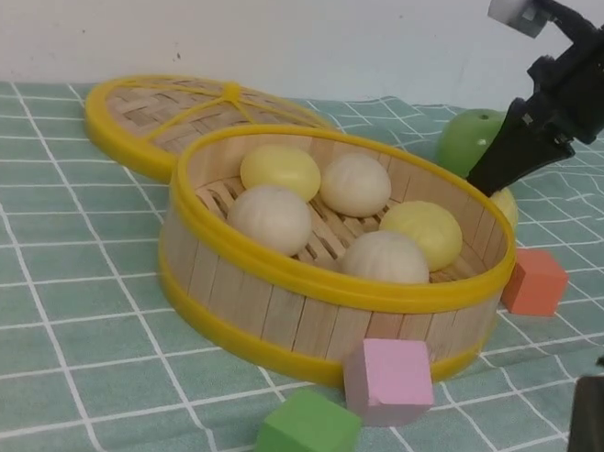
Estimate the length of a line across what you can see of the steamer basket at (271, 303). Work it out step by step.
True size ≈ 19.1 cm
Edge pixels: (167, 214), (496, 302)
Size in the image = √((496 − 167)² + (302 − 214)²) = 341 px
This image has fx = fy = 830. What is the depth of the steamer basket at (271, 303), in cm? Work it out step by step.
Depth = focal length × true size ÷ size in the image = 830 × 19.1 ÷ 341 = 46.5 cm
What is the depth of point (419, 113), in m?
0.917
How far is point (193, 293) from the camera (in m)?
0.449
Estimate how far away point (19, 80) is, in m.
0.705
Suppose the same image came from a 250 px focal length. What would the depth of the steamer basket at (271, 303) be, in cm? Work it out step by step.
Depth = focal length × true size ÷ size in the image = 250 × 19.1 ÷ 341 = 14.0 cm
